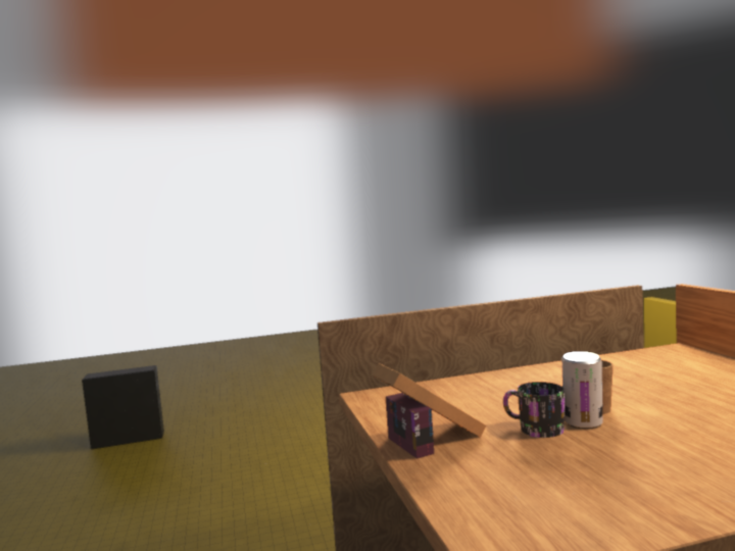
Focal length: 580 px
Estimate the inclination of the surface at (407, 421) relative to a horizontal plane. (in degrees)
90
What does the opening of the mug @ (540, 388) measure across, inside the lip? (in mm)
75
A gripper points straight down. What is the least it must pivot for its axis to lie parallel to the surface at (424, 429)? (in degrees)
0
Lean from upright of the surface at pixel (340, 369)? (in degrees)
0
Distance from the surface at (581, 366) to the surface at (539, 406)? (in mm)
102
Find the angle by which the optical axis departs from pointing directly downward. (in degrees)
83
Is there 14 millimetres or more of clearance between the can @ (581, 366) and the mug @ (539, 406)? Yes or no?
No
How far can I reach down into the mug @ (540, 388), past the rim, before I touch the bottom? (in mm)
69
